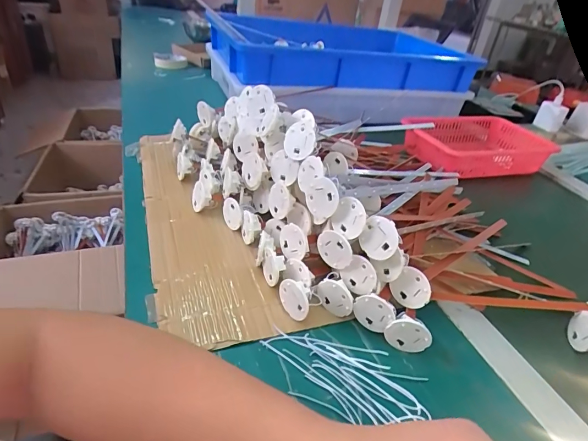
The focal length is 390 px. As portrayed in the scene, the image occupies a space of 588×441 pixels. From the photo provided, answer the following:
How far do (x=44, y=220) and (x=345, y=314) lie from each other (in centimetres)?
103.9

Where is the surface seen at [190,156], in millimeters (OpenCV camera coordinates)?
(-146, -90, 552)

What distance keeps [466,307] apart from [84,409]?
344mm

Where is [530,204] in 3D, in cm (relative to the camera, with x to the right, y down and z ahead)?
(41.2, -2.8, 68.7)

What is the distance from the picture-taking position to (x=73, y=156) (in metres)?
1.381

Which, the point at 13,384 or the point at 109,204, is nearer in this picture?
the point at 13,384

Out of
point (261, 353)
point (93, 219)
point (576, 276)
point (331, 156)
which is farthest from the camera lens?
point (93, 219)

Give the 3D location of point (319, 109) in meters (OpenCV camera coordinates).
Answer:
(0.048, -0.209, 0.739)

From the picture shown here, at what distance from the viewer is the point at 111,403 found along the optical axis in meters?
0.236

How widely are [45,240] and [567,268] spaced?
1.236m

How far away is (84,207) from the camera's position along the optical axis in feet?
3.780

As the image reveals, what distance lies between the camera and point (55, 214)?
1.086 metres

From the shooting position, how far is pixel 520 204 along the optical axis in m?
0.682

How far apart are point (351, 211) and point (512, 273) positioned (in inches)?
10.82

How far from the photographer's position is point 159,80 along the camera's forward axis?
937 millimetres

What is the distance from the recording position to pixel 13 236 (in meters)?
1.060

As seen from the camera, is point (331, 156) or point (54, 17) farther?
point (54, 17)

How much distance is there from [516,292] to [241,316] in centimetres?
29.6

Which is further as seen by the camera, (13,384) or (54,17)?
(54,17)

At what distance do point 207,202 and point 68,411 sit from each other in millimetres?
285

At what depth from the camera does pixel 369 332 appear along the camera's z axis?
14.35 inches

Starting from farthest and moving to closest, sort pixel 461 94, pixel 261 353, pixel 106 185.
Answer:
pixel 106 185, pixel 461 94, pixel 261 353

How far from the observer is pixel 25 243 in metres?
1.062
